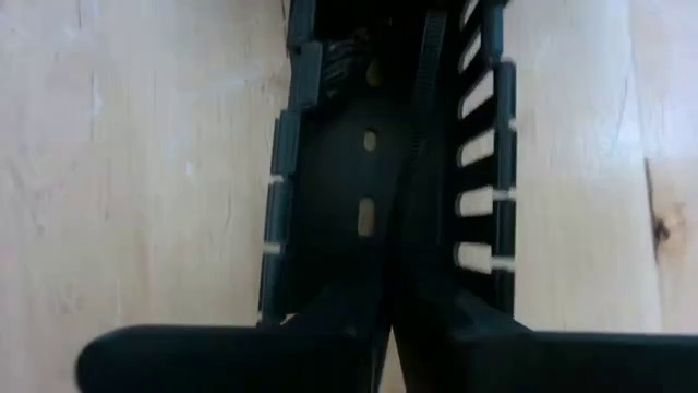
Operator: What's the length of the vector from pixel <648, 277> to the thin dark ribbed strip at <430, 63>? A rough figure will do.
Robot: 11 cm
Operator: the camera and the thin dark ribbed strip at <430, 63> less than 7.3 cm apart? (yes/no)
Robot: no
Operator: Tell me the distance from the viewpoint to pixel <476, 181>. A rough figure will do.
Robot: 9 cm
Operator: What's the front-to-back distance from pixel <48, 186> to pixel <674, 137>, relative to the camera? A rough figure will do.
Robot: 3 cm
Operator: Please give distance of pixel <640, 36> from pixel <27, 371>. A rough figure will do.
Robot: 24 cm
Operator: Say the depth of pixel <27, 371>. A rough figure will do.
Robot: 10 cm
